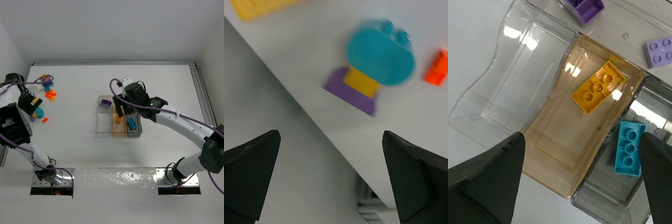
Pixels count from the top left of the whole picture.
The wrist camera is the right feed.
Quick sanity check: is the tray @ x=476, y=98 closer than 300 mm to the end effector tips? yes
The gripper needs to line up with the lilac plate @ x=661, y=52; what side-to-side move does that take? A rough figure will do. right 95 mm
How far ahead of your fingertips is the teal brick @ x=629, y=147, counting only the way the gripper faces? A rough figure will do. 70 mm
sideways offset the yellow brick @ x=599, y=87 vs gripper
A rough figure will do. right 21 mm
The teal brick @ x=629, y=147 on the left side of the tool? no
